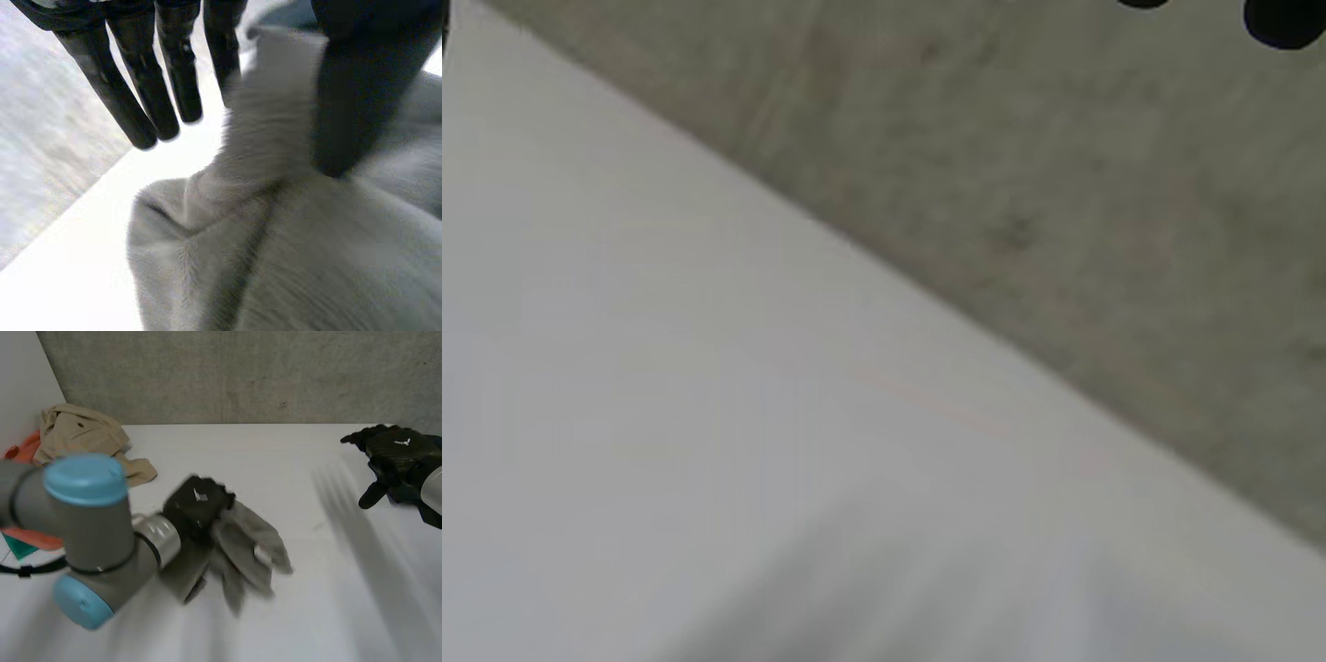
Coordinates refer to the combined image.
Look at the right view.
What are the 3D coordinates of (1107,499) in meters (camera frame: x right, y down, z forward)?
(0.126, 0.095, 0.561)

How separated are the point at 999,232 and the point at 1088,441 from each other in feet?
0.54

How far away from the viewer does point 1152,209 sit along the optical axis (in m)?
0.65

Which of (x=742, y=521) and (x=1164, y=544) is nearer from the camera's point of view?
(x=742, y=521)

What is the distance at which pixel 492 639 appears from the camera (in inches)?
11.18

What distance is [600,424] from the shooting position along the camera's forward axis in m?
0.39

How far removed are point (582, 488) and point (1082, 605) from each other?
23.1cm

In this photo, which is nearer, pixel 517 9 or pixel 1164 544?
pixel 1164 544

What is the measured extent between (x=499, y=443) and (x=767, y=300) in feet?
0.74

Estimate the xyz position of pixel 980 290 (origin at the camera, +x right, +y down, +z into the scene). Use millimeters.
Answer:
(69, -29, 710)

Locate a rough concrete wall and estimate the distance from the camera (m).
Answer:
(1164, 250), 0.655 m

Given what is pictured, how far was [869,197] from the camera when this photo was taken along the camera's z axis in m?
0.72

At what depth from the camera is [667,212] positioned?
59.7 centimetres

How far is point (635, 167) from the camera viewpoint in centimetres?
63.7

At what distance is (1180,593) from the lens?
504 mm

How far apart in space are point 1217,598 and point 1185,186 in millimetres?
263

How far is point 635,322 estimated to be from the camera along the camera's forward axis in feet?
1.54

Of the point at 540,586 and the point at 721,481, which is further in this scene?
the point at 721,481
